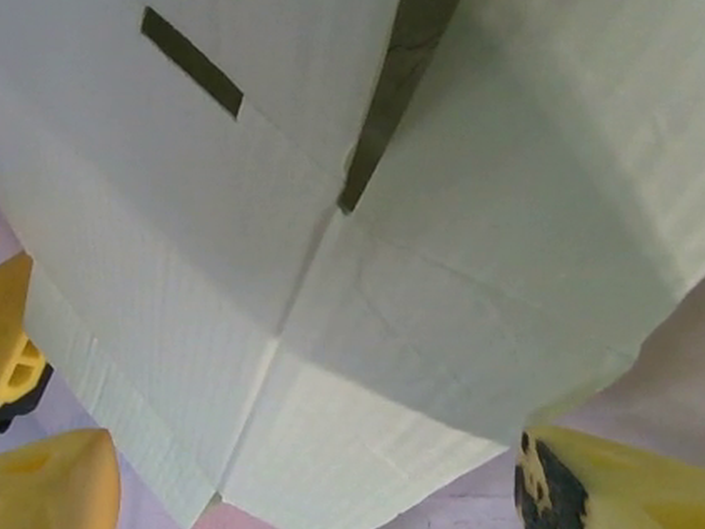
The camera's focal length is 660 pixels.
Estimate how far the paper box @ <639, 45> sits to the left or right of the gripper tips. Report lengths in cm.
3.3 cm right, more or less.

